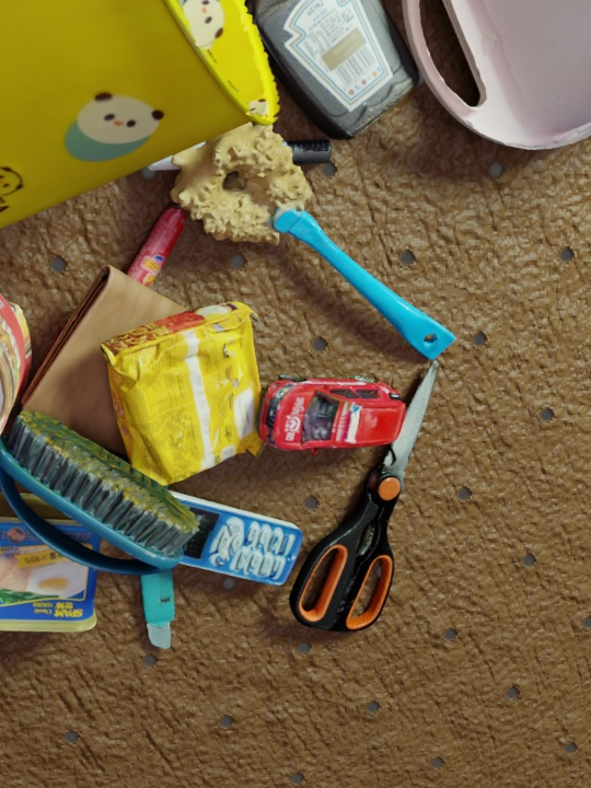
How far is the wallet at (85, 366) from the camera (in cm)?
68.7
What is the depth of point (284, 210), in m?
0.664
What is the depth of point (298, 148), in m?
0.662
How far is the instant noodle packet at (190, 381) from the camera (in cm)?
68.5
